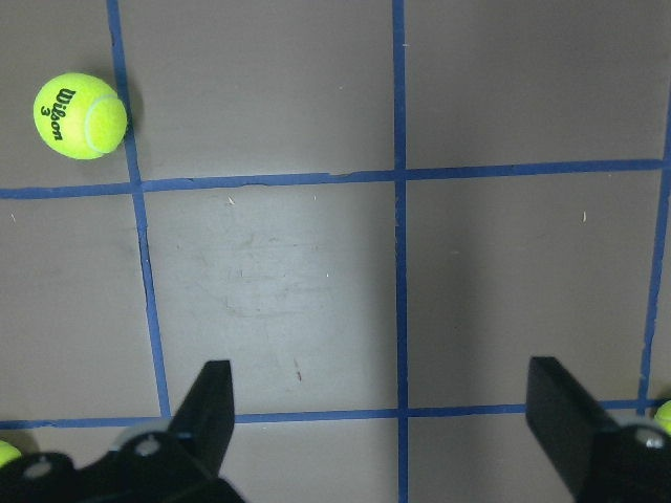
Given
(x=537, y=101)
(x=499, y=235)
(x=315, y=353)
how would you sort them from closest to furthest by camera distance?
(x=537, y=101)
(x=499, y=235)
(x=315, y=353)

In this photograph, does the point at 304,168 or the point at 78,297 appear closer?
the point at 304,168

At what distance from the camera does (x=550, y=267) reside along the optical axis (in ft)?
1.526

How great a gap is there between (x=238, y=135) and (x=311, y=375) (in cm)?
24.3

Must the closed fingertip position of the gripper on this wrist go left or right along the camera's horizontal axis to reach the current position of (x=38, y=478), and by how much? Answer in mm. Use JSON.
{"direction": "left", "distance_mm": 67}

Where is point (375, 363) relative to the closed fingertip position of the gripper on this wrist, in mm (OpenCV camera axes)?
(20, 75, 330)

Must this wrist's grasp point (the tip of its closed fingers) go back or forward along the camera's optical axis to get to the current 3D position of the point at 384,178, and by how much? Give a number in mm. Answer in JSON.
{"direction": "forward", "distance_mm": 288}

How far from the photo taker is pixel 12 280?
1.549 ft

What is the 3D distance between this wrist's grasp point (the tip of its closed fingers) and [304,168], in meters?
0.311

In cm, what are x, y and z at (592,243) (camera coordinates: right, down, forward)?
(23.3, -0.6, 45.9)

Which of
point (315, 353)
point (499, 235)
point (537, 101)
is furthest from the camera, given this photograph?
point (315, 353)

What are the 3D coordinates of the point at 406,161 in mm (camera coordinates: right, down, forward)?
(56, -79, 443)

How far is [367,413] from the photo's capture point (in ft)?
1.649

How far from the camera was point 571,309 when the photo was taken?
47.5 centimetres

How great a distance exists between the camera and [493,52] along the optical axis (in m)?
0.421

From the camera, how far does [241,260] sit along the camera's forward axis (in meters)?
0.466

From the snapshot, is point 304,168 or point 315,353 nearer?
point 304,168

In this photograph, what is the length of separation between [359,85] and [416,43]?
0.060m

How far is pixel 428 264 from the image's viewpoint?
18.33 inches

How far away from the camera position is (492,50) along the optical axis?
421 mm

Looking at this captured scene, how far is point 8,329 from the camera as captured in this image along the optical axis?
484mm

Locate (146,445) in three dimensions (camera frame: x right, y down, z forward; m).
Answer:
(-0.040, 0.039, 0.098)

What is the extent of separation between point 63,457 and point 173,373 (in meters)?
0.422

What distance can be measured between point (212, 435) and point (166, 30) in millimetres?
396

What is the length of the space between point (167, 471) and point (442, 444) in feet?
1.543

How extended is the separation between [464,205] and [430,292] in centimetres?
8.9

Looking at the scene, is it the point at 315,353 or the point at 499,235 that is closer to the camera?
the point at 499,235
